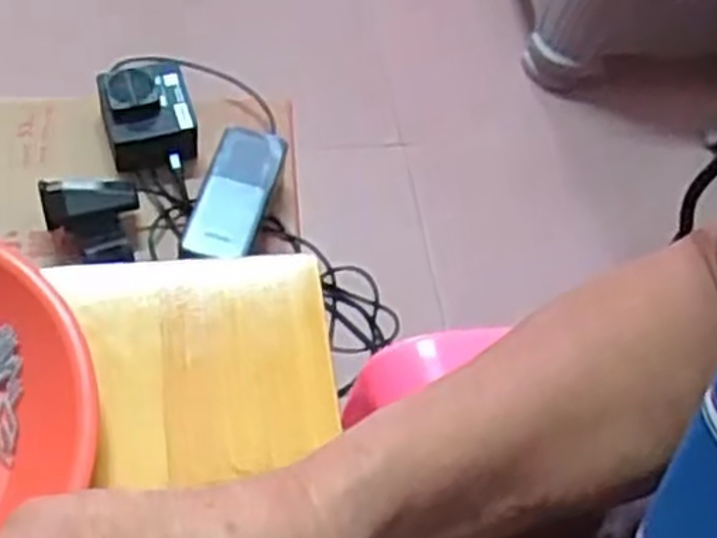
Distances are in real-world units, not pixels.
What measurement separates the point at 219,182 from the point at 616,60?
65.1 cm

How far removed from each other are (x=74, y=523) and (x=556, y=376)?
18.2 cm

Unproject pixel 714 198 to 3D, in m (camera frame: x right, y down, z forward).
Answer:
(0.410, -0.086, 1.167)

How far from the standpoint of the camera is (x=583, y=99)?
46.98 inches

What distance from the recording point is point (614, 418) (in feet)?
1.21

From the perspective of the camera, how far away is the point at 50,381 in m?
0.38

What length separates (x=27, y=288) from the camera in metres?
0.39

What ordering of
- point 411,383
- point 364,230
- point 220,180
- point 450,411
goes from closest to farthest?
point 450,411
point 411,383
point 220,180
point 364,230

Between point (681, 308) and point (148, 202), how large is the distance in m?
0.47

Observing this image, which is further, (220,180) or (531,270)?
(531,270)

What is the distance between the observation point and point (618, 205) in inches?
45.35

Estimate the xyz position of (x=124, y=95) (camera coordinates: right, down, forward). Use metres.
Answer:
(-0.191, -0.142, 0.749)

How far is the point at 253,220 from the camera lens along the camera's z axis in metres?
0.71

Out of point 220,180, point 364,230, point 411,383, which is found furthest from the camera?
point 364,230

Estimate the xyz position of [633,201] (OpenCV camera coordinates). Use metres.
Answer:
(0.318, -0.083, 1.164)

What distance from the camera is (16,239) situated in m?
0.73

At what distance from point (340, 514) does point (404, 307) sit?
2.651 ft

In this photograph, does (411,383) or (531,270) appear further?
(531,270)

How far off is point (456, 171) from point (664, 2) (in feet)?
1.02

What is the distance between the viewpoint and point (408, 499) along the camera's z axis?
32.0 cm

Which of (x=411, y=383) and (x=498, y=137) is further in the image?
(x=498, y=137)

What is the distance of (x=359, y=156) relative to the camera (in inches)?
42.84

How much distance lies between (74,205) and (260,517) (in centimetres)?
47.6
